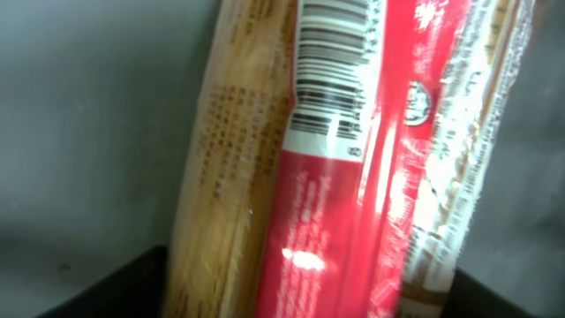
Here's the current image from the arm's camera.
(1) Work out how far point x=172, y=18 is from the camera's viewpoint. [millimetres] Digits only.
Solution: 89
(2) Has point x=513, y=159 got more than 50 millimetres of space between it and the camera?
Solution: Yes.
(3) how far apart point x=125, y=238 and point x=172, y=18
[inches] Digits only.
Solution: 2.9
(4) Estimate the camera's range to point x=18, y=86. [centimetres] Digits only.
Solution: 8.8
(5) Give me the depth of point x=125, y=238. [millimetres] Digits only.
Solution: 98
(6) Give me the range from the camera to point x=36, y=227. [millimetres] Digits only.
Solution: 95
